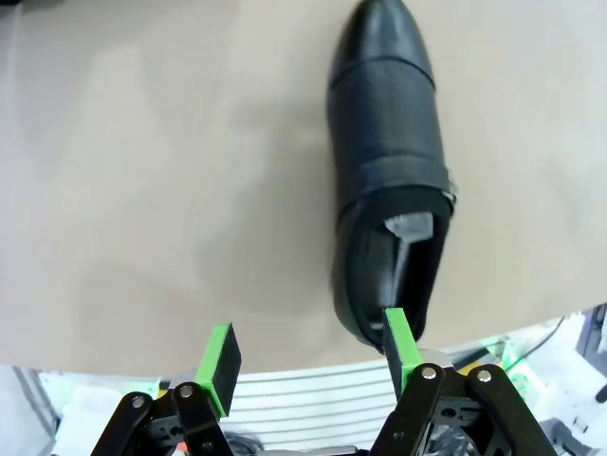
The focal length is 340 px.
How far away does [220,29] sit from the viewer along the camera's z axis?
0.23 meters

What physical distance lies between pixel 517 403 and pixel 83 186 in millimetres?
319

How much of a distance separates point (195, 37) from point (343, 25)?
119 mm

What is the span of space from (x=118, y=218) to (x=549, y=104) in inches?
17.29

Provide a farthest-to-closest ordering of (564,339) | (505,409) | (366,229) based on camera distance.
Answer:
(564,339) > (366,229) > (505,409)

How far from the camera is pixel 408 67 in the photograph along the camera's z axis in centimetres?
22.0

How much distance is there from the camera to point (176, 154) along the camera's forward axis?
0.26 meters

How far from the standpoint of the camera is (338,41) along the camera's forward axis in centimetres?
24.8

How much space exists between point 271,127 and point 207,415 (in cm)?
22.1

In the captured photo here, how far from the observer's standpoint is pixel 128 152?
251mm

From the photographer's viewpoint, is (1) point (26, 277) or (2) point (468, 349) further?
(2) point (468, 349)

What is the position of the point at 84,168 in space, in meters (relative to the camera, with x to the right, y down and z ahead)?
(-0.189, -0.055, 0.248)

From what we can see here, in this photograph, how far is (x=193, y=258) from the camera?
0.930 feet

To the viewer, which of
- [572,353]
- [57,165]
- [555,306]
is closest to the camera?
[57,165]

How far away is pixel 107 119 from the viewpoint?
9.46 inches

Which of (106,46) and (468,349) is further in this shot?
(468,349)

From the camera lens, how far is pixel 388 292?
8.86 inches

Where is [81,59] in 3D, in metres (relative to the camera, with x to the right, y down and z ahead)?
(-0.192, -0.147, 0.221)

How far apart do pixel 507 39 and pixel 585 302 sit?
1.229 ft

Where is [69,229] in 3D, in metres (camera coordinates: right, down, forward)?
(-0.214, -0.004, 0.259)

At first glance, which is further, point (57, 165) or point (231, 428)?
point (231, 428)

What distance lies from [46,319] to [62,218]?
11.7cm

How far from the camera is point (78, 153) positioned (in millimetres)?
243
